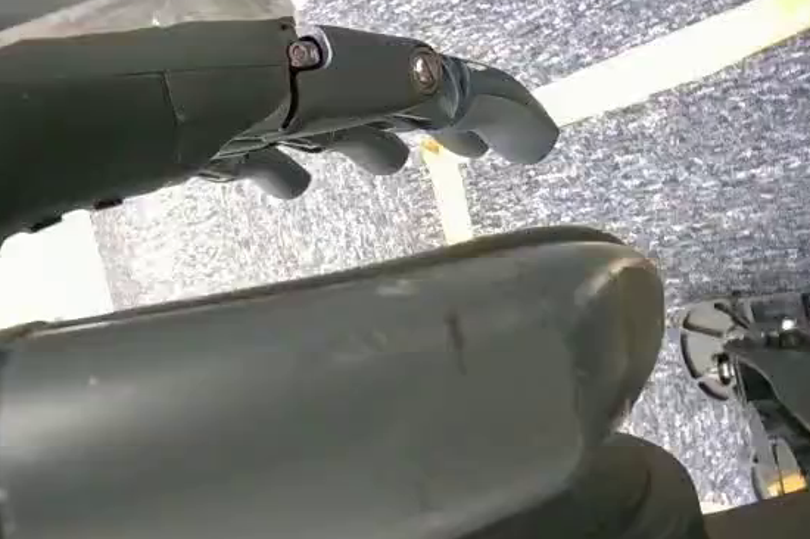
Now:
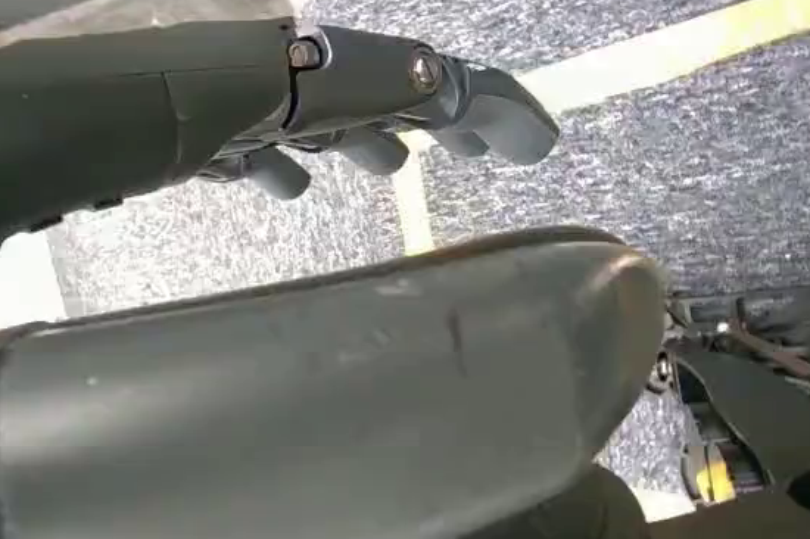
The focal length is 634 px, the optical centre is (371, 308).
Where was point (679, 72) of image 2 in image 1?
[725, 63]
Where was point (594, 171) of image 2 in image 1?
[640, 171]
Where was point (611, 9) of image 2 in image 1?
[649, 5]
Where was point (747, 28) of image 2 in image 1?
[795, 11]
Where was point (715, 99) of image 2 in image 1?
[765, 87]
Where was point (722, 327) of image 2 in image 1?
[787, 325]
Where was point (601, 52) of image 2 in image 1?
[641, 49]
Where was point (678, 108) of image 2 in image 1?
[725, 100]
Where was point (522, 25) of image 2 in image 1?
[558, 30]
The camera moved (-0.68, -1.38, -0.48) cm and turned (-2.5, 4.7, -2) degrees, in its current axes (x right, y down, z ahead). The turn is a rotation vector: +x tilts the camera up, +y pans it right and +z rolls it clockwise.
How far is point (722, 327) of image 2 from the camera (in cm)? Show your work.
In image 1: (787, 325)
Lens distortion: small
Without the rotation = (787, 325) rotated by (2.5, -4.7, 2) degrees = (716, 310)
Disparity in y = 310 - 327 = -17 px
Pixels from centre = 310 - 308 = 2 px
Depth = (focal length · move down - pixels from centre · move ahead) / disparity = (634 · (-1.38) - 2 · (-0.48)) / (-17) = (-874.92 - (-0.96)) / (-17) = -873.96 / (-17) = 51.4 cm
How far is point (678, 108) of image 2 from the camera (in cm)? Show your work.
In image 1: (725, 100)
Lens distortion: small
Without the rotation = (725, 100) rotated by (2.5, -4.7, 2) degrees = (671, 90)
Disparity in y = 90 - 108 = -18 px
Pixels from centre = 90 - 308 = -218 px
Depth = (focal length · move down - pixels from centre · move ahead) / disparity = (634 · (-1.38) - (-218) · (-0.48)) / (-18) = (-874.92 - 104.64) / (-18) = -979.56 / (-18) = 54.4 cm
